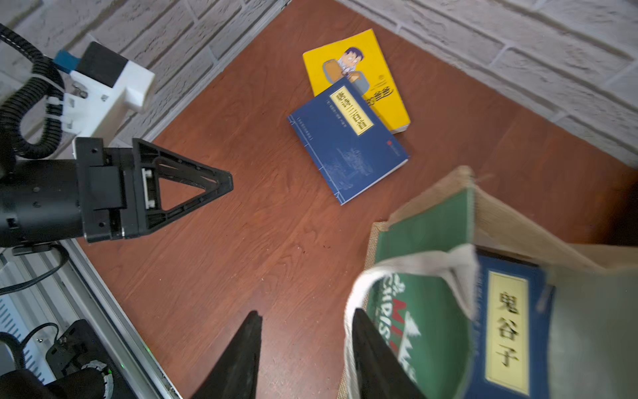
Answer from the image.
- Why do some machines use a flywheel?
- A flywheel stores rotational energy and helps keep the machine's speed steady.
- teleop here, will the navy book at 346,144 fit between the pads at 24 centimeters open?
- Yes.
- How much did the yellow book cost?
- I can't tell its price from the photo.
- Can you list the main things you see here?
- Books, a paper bag with a white handle, a robot gripper, cables and brick-patterned walls.
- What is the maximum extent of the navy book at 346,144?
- It's 18.3 centimeters long.
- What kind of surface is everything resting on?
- It's a reddish-brown surface with a wood-grain look, next to white brick-patterned walls.
